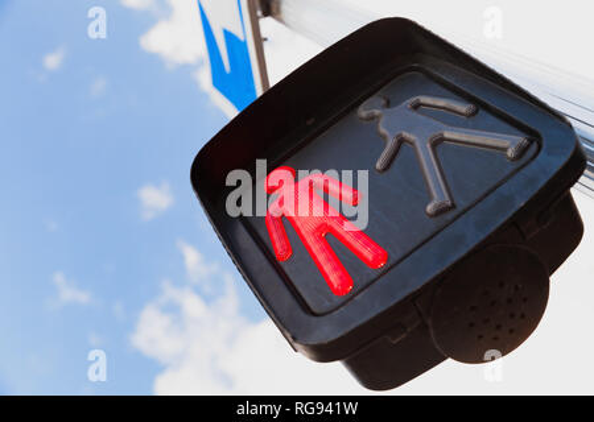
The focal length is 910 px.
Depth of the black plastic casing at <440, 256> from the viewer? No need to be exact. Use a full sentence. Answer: From where the picture was taken, the black plastic casing at <440, 256> is about 87 centimetres away.
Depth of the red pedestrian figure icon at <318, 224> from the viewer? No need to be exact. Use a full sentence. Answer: From where the picture was taken, the red pedestrian figure icon at <318, 224> is about 99 centimetres away.
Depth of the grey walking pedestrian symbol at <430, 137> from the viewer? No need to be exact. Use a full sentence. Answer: From where the picture was taken, the grey walking pedestrian symbol at <430, 137> is about 98 centimetres away.
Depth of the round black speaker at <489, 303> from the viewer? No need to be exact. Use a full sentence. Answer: From where the picture was taken, the round black speaker at <489, 303> is about 88 centimetres away.
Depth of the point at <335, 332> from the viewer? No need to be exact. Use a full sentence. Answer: From where the picture was taken, the point at <335, 332> is about 87 centimetres away.
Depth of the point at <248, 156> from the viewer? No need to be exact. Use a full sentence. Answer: From where the picture was taken, the point at <248, 156> is about 115 centimetres away.
